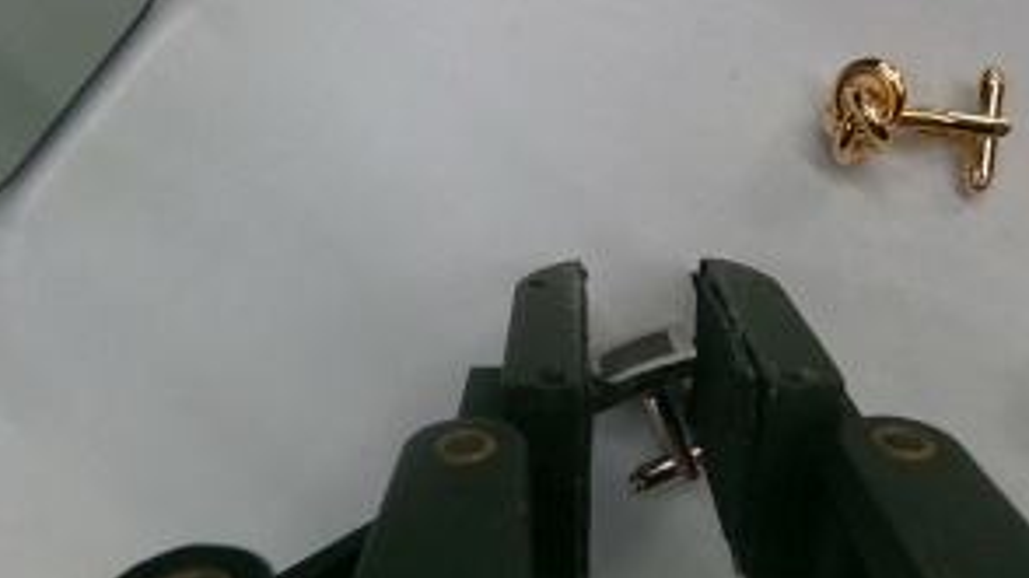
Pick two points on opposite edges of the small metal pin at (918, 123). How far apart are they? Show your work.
True size ≈ 2.5 cm
Edges: (824, 116), (1008, 131)
Size in pixels = √((1008 − 824)² + (131 − 116)²) = 185 px
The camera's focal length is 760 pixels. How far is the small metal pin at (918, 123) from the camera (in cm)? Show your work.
Distance from the camera = focal length × true size / size in pixels = 760 × 2.5 / 185 = 10.3 cm
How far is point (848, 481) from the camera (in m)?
0.067
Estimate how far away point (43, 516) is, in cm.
11.5
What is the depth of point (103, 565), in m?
0.114
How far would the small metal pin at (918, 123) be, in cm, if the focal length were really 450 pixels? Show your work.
Distance from the camera = focal length × true size / size in pixels = 450 × 2.5 / 185 = 6.1 cm
